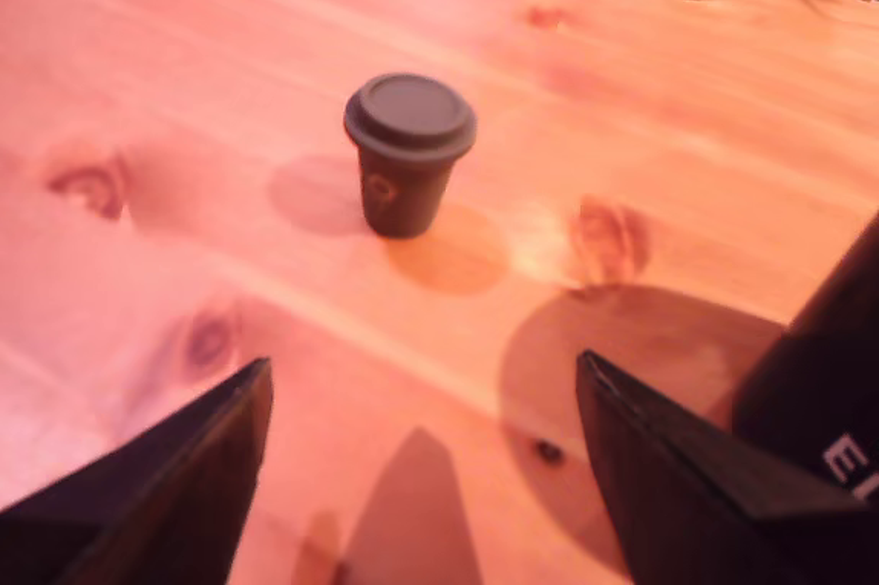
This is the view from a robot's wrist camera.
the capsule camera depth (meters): 0.180
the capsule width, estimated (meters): 0.033
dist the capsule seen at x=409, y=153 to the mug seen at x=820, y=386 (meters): 0.105
